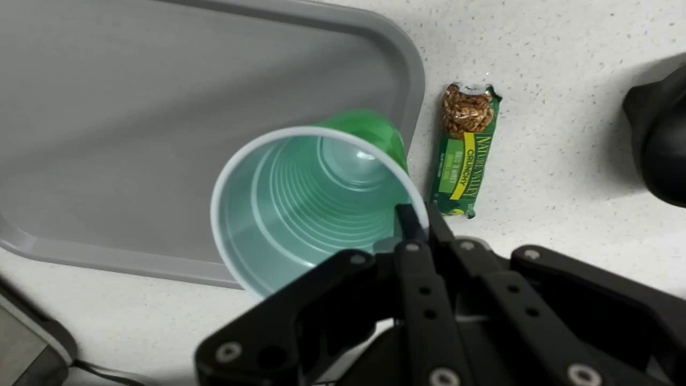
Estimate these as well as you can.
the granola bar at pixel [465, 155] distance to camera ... 32.0 cm
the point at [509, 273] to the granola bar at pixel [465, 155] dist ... 22.8 cm
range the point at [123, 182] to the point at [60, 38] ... 13.3 cm
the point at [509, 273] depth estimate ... 10.4 cm
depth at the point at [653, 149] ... 27.2 cm
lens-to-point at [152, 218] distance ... 40.2 cm
